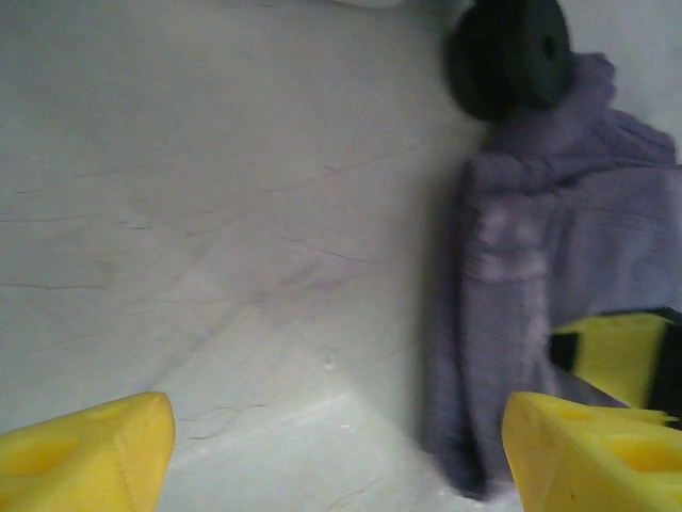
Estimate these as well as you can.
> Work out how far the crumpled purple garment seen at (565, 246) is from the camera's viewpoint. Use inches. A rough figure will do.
The camera is 10 in from the crumpled purple garment seen at (565, 246).
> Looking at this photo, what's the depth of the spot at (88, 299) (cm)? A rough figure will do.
15 cm.
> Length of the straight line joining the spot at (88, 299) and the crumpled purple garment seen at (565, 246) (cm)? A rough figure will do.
Around 26 cm.
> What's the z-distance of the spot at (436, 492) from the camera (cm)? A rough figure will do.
It's about 24 cm away.
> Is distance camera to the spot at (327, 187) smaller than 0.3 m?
Yes.
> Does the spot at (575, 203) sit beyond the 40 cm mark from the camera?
No.
